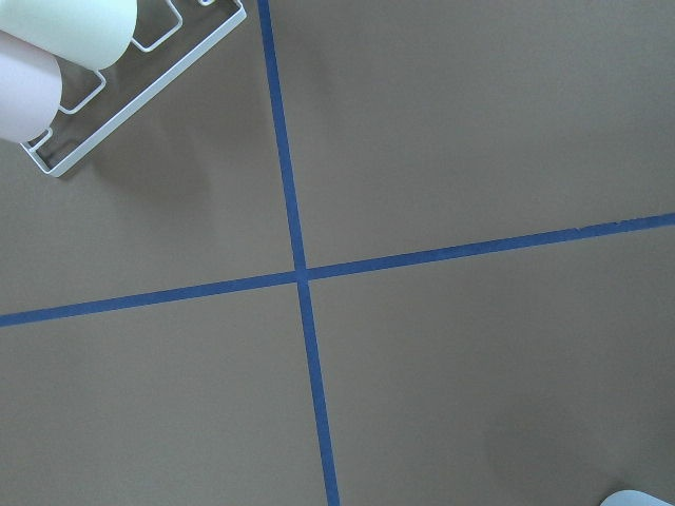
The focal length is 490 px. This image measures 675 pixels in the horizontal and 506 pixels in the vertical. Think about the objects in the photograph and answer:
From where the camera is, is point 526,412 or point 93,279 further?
point 93,279

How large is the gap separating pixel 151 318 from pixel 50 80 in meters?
0.199

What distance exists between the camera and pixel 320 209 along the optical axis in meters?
0.422

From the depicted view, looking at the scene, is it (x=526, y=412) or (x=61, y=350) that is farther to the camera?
(x=61, y=350)

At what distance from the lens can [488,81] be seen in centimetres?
42.2

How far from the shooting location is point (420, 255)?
1.359 feet

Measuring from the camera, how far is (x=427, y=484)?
0.399m

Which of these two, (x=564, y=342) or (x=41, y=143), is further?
(x=41, y=143)

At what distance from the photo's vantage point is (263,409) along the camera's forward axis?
1.350 ft

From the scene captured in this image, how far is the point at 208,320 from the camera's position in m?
0.420

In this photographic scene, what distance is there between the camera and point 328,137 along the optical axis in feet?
1.399

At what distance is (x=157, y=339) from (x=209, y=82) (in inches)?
9.07

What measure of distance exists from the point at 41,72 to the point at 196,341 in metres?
0.232

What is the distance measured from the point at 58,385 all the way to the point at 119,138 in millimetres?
222

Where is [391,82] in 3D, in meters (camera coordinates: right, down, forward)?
(0.047, -0.151, 0.427)

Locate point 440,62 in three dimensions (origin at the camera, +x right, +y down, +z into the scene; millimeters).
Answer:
(89, -168, 426)

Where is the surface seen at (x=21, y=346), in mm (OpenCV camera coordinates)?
(-277, 79, 428)

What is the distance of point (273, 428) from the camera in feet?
1.345

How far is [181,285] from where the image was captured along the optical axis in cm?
42.4

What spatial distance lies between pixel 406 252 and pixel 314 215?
0.277ft

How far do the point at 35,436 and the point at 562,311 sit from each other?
0.460 metres
